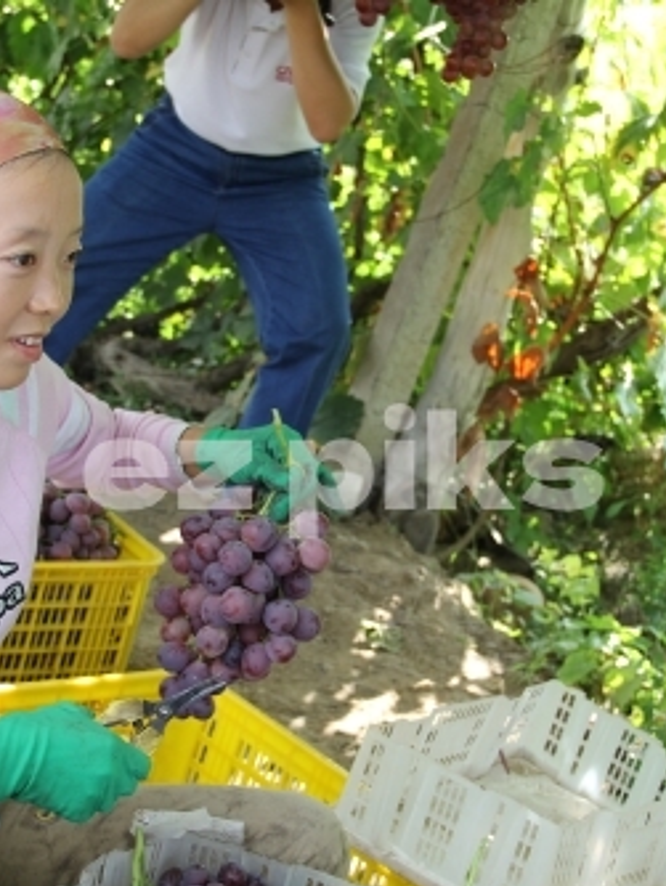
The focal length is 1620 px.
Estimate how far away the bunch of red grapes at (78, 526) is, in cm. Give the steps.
Edges: (38, 548), (118, 548)
True size ≈ 16.1 cm
Size in pixels = 118 - 38 = 80 px
Depth = focal length * true size / size in pixels = 1620 * 16.1 / 80 = 326.0 cm
